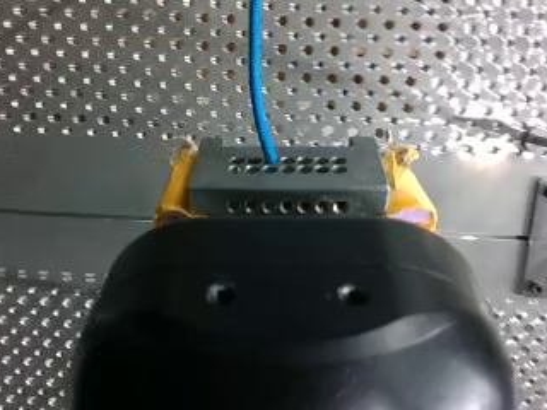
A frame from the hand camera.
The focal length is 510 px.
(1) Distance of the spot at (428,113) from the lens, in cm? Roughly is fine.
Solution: 40 cm
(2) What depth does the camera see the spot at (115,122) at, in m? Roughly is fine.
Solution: 0.41 m
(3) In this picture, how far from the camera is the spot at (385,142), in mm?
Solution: 408 mm
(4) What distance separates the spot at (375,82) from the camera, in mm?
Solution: 398 mm
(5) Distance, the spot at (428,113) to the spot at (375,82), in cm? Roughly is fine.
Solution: 5 cm
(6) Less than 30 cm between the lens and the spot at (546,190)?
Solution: No
